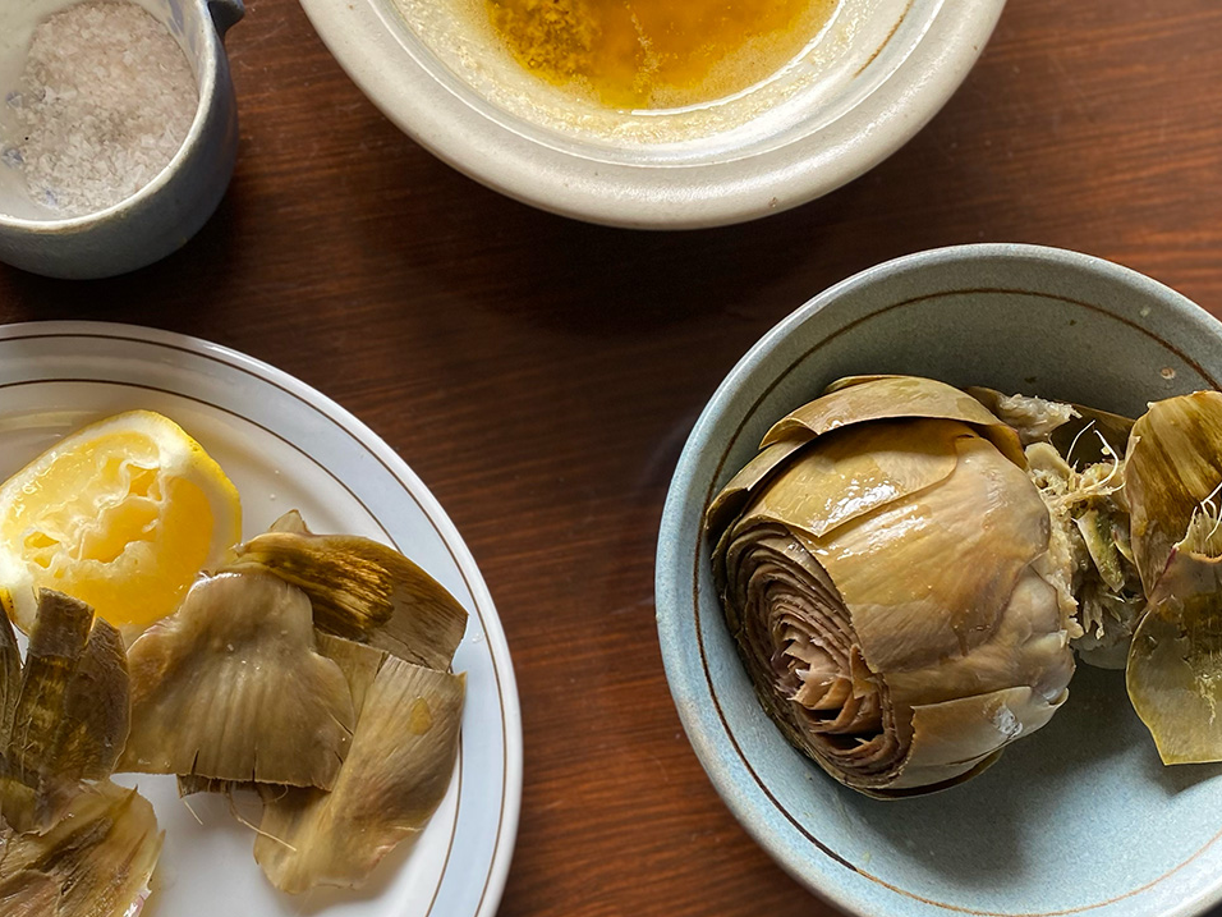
Is the artichoke heart located at (x=896, y=583) more than 6 cm wide, edge to edge? Return a boolean.
Answer:
true
What's the range from the camera to the cooked artichoke leaf on plate located at (x=28, y=698)? In cm, please. Use a full sentence.
Answer:
The z-distance from the camera to the cooked artichoke leaf on plate located at (x=28, y=698) is 35.8 cm.
